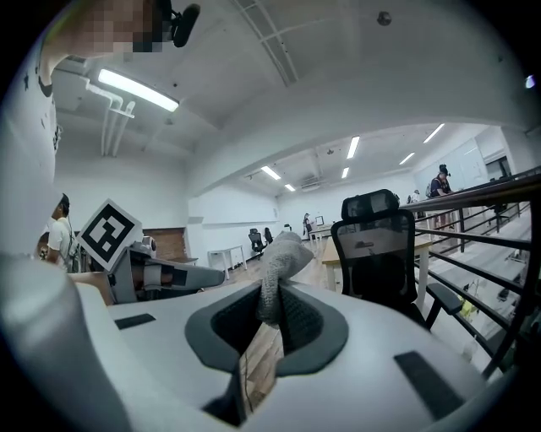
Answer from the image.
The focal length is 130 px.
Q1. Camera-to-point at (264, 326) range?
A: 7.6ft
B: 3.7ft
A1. B

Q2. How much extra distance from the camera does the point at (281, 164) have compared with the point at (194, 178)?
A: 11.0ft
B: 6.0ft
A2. B

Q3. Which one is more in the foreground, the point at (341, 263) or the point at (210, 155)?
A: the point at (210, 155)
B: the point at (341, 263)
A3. B

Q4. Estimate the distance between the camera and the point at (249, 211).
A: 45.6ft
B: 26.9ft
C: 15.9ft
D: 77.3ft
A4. C

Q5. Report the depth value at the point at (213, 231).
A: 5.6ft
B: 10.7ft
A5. B

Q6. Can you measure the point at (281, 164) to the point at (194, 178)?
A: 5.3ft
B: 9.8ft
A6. B

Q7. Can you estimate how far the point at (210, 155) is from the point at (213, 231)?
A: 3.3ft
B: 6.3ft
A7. B

